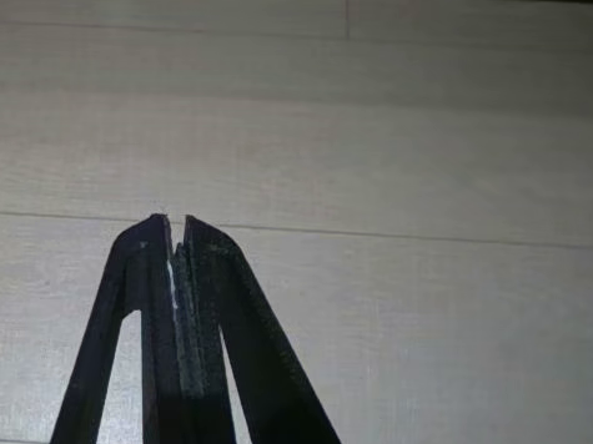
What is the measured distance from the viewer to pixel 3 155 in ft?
2.304

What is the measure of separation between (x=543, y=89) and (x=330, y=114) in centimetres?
20.3

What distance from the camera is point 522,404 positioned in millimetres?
714

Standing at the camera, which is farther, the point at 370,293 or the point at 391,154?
the point at 391,154

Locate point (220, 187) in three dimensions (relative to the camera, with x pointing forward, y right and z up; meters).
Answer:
(0.732, -0.070, 0.031)

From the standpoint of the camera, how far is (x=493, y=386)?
2.346 feet

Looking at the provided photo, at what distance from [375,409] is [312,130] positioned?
25.8cm

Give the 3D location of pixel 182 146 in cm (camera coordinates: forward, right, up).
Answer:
(74.0, -10.5, 6.9)

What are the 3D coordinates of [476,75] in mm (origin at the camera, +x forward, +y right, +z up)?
(825, 160, 136)

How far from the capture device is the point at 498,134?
31.76 inches

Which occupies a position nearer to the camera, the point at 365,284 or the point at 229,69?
the point at 365,284

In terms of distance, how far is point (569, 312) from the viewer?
0.754 m

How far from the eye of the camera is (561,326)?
74.7cm

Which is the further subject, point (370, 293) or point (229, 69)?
point (229, 69)

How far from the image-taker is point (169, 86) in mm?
760

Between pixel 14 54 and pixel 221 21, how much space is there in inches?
7.94

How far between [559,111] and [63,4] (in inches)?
18.79

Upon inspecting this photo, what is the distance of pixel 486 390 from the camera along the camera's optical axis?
712 millimetres

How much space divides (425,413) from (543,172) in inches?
9.96

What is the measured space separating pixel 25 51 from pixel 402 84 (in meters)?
0.356

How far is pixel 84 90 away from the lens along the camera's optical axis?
74.2 centimetres
